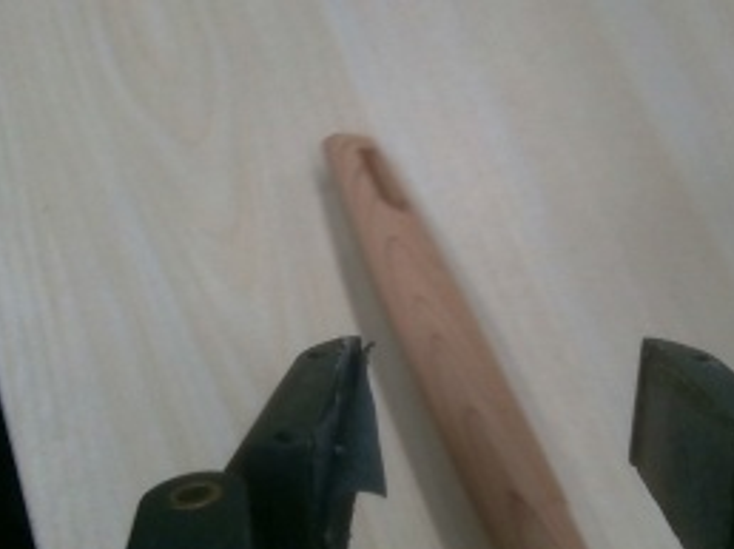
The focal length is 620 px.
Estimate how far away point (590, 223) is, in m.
0.18
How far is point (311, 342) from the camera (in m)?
0.16
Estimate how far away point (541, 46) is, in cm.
18.9
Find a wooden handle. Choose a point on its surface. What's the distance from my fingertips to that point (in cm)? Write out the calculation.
Where the fingertips would meet: at (491, 377), depth: about 11.2 cm
Wooden handle: at (507, 476), depth: about 14.0 cm
Forward = object depth - fingertip depth = 14.0 - 11.2 = 2.8 cm
Right of the fingertips: about 0.6 cm
Down from the fingertips: about 2.4 cm
Distance = sqrt(forward^2 + right^2 + down^2) = sqrt(2.8^2 + 0.6^2 + 2.4^2) = 3.7 cm
